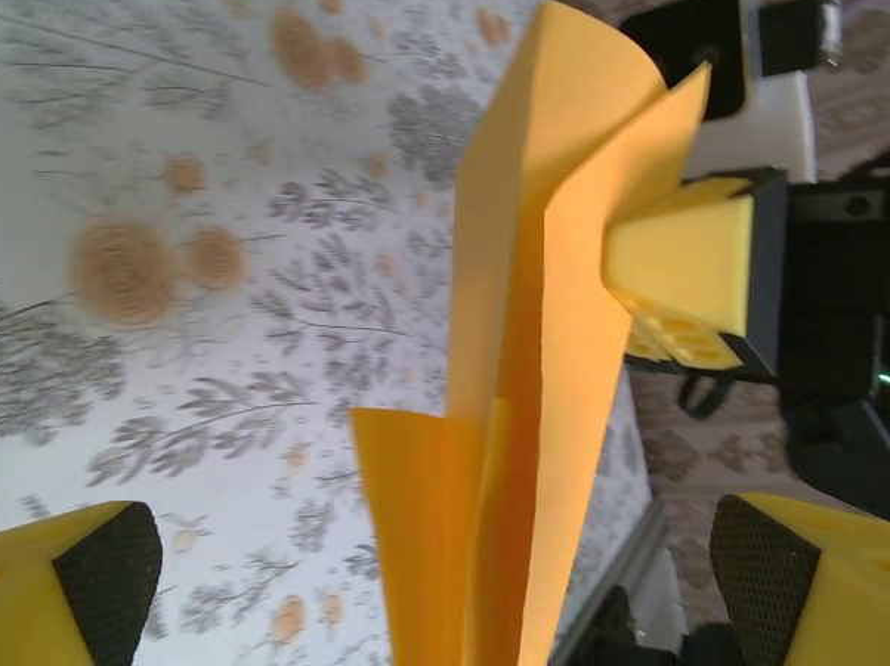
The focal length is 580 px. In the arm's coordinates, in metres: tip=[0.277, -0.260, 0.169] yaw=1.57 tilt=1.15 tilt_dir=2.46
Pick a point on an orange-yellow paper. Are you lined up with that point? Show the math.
Orange-yellow paper: at (478, 492)
Spot straight below the gripper: (30, 522)
Error right in the image ≈ 0.022 m
Error up in the image ≈ 0.006 m
Image right, in the arm's axes = (cos(yaw), sin(yaw)) = (cos(1.57), sin(1.57)) = (0.001, 1.000)
Image up, in the arm's axes = (-sin(yaw), cos(yaw)) = (-1.000, 0.001)
Move = error right × image right + error up × image up = 0.022 × (0.001, 1.000) + 0.006 × (-1.000, 0.001) = (-0.006, 0.022) m
New position = tip + move = (0.277, -0.260) + (-0.006, 0.022) = (0.271, -0.238) m
Distance to move = √((-0.006)² + 0.022²) = 0.023 m
Lined up (within 0.02 m)? 0.023 ≥ 0.02, so no
